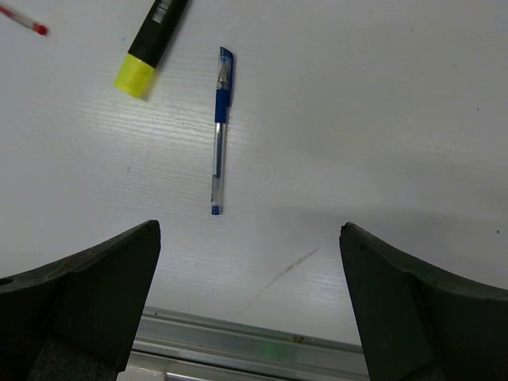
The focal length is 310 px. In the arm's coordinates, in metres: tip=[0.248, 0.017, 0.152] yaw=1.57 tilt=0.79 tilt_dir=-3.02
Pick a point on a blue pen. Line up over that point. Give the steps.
Blue pen: at (226, 59)
Going straight down, the gripper lands at: (274, 196)
Gap right in the image ≈ -0.042 m
Gap up in the image ≈ 0.120 m
Image right, in the arm's axes = (cos(yaw), sin(yaw)) = (cos(1.57), sin(1.57)) = (0.001, 1.000)
Image up, in the arm's axes = (-sin(yaw), cos(yaw)) = (-1.000, 0.001)
Move = gap right × image right + gap up × image up = -0.042 × (0.001, 1.000) + 0.120 × (-1.000, 0.001) = (-0.120, -0.042) m
Target = tip + move = (0.248, 0.017) + (-0.120, -0.042) = (0.128, -0.025) m
Length of the move = √((-0.120)² + (-0.042)²) = 0.127 m
Lined up to begin with (within 0.02 m)? 0.127 ≥ 0.02, so no
